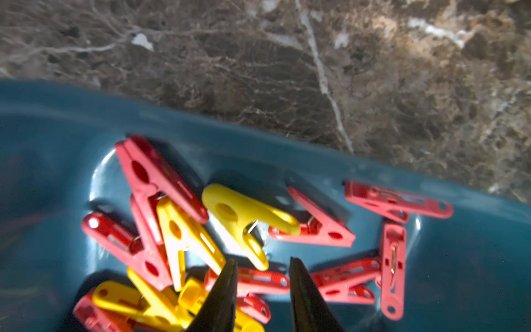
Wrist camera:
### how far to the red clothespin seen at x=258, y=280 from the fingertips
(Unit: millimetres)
The fingertips are 35 mm from the red clothespin seen at x=258, y=280.

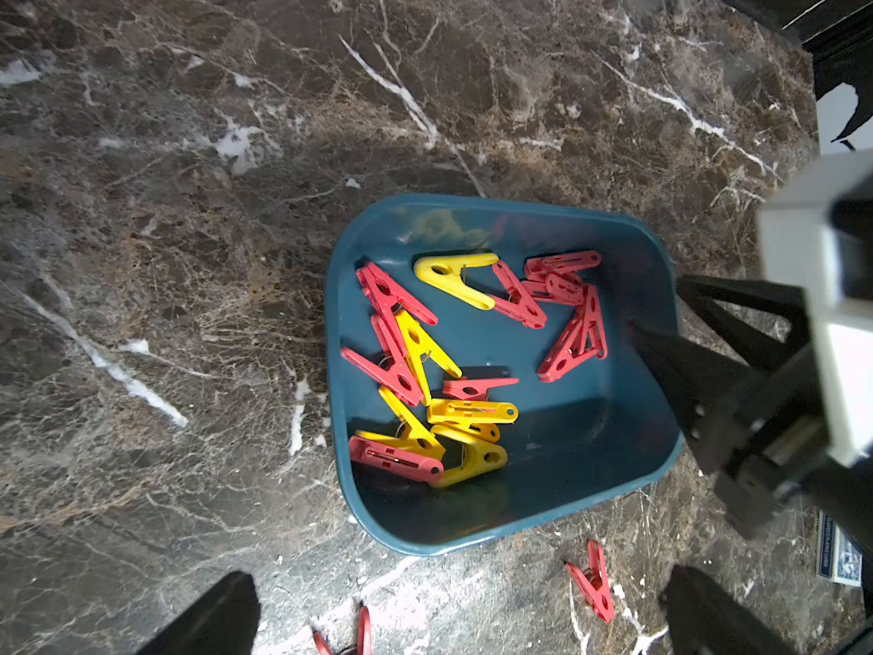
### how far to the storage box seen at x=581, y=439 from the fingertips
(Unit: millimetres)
The fingertips are 249 mm from the storage box seen at x=581, y=439.

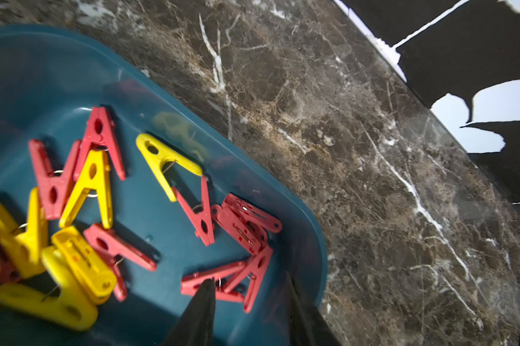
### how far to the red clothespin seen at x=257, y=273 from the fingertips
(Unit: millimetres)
The fingertips are 93 mm from the red clothespin seen at x=257, y=273.

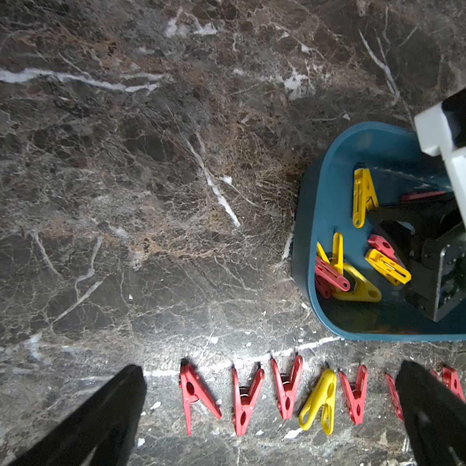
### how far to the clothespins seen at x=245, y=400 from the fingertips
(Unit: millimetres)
The fingertips are 182 mm from the clothespins seen at x=245, y=400.

